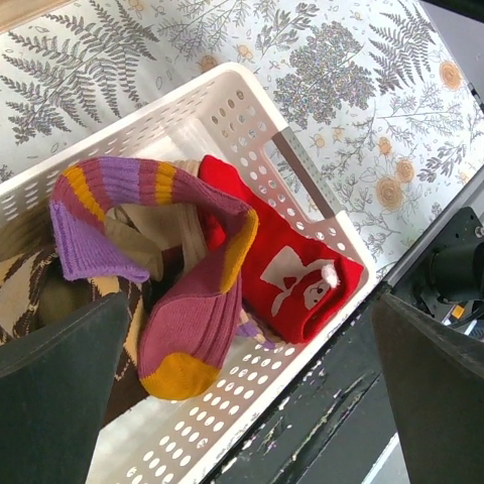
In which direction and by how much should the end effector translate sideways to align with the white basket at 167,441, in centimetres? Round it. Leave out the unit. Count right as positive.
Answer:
-6
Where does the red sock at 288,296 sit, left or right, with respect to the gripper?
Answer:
right
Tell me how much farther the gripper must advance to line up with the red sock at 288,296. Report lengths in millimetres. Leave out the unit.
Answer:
115
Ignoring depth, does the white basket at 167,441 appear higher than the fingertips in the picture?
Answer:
no
